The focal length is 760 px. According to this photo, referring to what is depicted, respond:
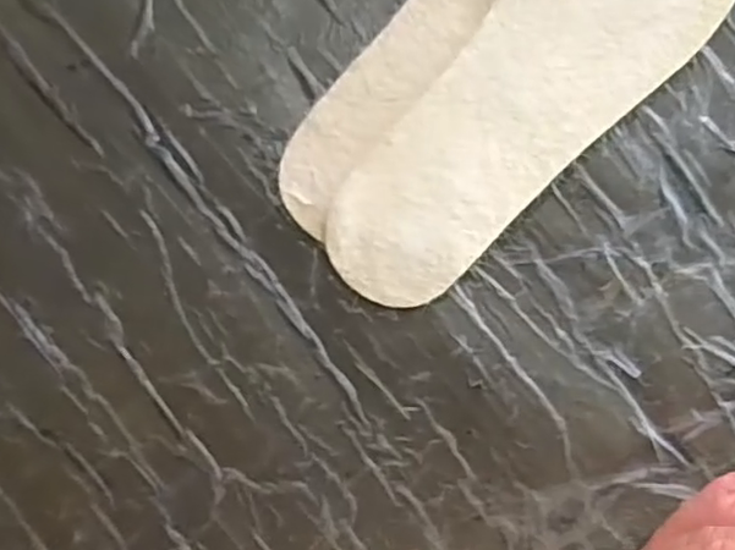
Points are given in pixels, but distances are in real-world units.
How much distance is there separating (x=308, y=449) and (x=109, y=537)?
4.09 inches

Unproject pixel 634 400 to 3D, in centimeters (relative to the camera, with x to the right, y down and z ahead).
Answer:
(12.1, 5.7, 32.6)

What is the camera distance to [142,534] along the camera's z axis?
1.245 feet

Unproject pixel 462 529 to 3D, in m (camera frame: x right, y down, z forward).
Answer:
(0.046, 0.118, 0.345)

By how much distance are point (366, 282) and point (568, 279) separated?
9.1cm

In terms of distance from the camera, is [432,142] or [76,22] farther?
[76,22]

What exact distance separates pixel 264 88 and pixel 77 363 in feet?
0.514

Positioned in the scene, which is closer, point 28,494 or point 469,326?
point 469,326

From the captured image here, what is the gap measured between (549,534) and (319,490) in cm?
10.8

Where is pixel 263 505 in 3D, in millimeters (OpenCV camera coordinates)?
(-45, 108, 367)

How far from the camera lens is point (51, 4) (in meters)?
0.388

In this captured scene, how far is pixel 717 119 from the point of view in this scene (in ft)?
1.049

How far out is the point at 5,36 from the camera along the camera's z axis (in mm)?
394

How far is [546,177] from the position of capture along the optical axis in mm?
327

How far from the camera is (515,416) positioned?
338 mm

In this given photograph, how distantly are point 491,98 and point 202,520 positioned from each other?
236 mm

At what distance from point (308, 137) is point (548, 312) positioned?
0.439 ft

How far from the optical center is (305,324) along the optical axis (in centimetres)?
36.3

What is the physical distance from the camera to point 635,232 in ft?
1.073

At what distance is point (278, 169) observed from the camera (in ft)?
1.181
